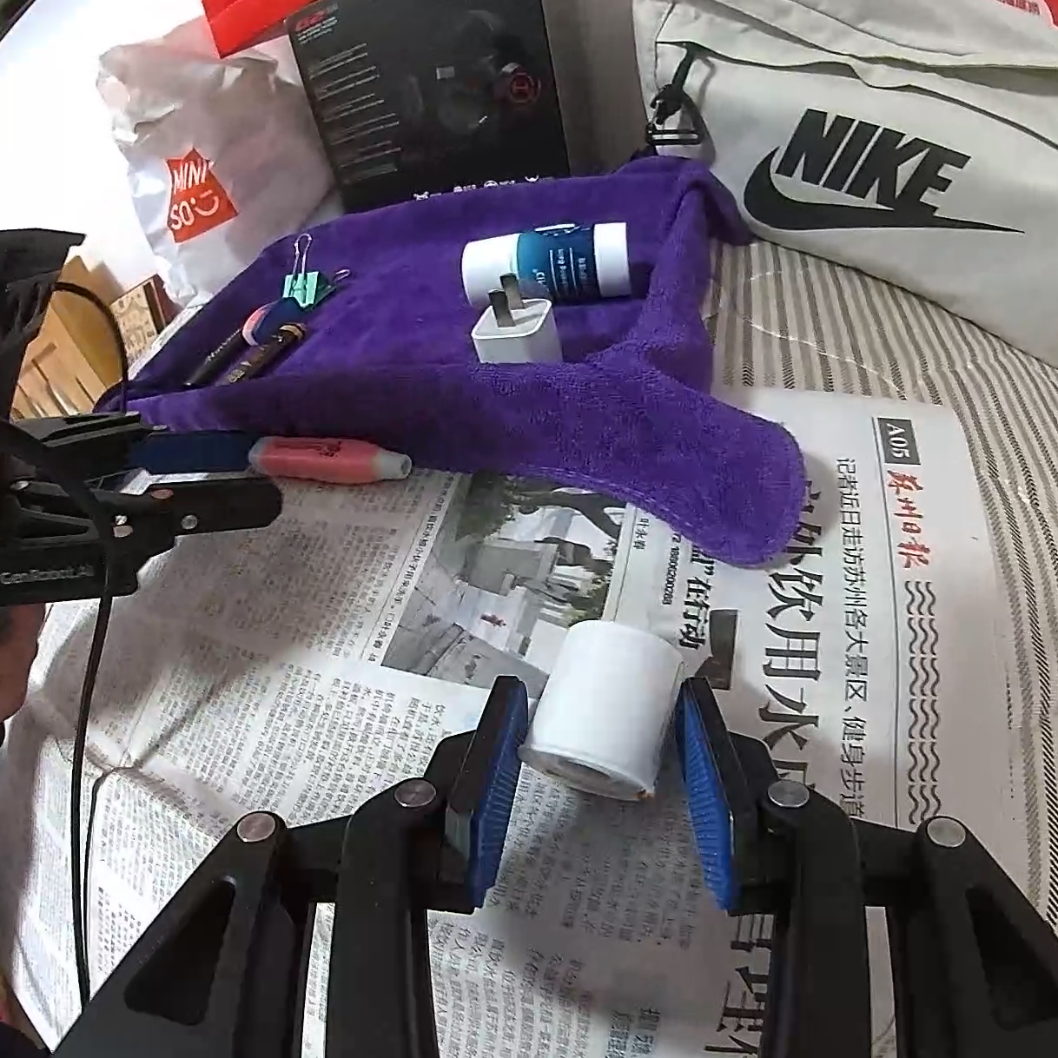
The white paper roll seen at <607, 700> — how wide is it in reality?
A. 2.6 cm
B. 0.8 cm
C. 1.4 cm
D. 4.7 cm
A. 2.6 cm
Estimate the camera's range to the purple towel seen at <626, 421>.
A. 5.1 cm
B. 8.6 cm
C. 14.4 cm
C. 14.4 cm
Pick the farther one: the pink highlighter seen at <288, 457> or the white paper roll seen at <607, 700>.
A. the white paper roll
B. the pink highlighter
B. the pink highlighter
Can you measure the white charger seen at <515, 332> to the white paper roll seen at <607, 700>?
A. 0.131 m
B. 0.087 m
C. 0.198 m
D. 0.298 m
A. 0.131 m
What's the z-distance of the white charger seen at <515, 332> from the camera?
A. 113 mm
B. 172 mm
B. 172 mm
